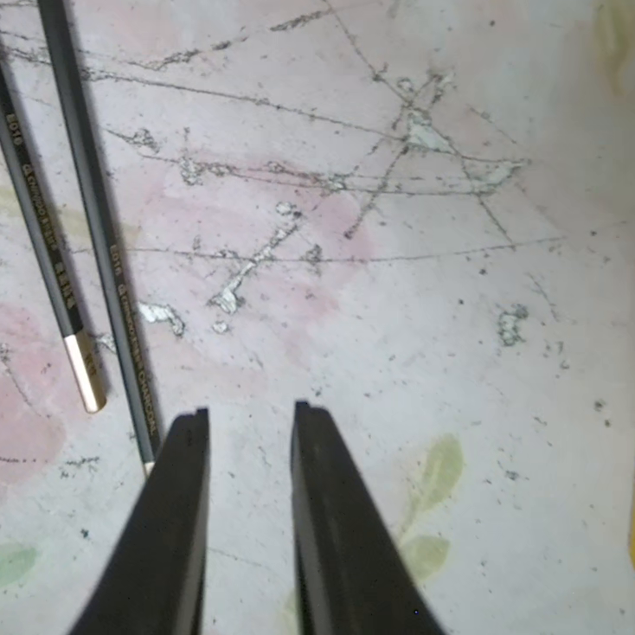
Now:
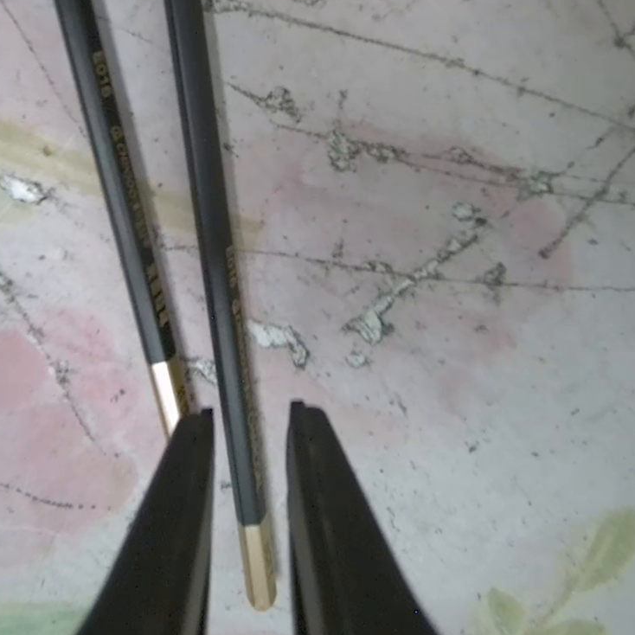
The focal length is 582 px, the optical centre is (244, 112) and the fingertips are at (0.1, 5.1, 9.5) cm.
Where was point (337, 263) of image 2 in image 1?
[197, 254]
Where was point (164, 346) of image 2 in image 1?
[72, 323]
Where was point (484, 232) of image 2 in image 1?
[301, 222]
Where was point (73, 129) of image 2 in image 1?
[0, 170]
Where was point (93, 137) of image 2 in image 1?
[11, 172]
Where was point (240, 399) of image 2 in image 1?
[132, 361]
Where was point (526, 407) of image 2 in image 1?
[354, 357]
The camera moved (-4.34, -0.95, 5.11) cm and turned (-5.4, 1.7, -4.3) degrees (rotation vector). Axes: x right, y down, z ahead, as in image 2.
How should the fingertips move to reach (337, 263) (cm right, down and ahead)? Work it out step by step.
Match in image 1: (197, 254)
Lens distortion: small
Without the rotation = (197, 254) rotated by (5.4, -1.7, 4.3) degrees = (172, 193)
Shift in x = 172 - 337 = -165 px
Pixels from centre = 172 - 244 = -72 px
Depth = (focal length * move right - pixels from centre * move ahead) / shift = (582 * (-4.34) - (-72) * 5.11) / (-165) = (-2525.88 - (-367.92)) / (-165) = -2157.96 / (-165) = 13.1 cm
Right of the camera ≈ 2.1 cm
Down from the camera ≈ 3.2 cm
From the fingertips = (right, down, depth) - fingertips = (2.1, 3.2, 13.1) - (0.1, 5.1, 9.5) = (2.0, -1.9, 3.6) cm
If I closed now, would that point be between the fingertips? no
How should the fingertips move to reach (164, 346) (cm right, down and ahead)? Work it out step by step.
Match in image 1: (72, 323)
Lens distortion: small
Without the rotation = (72, 323) rotated by (5.4, -1.7, 4.3) degrees = (45, 251)
Shift in x = 45 - 164 = -119 px
Pixels from centre = 45 - 244 = -199 px
Depth = (focal length * move right - pixels from centre * move ahead) / shift = (582 * (-4.34) - (-199) * 5.11) / (-119) = (-2525.88 - (-1016.89)) / (-119) = -1508.99 / (-119) = 12.7 cm
Right of the camera ≈ -1.7 cm
Down from the camera ≈ 4.8 cm
From the fingertips = (right, down, depth) - fingertips = (-1.7, 4.8, 12.7) - (0.1, 5.1, 9.5) = (-1.8, -0.3, 3.2) cm
If I closed now, would that point be between the fingertips? no
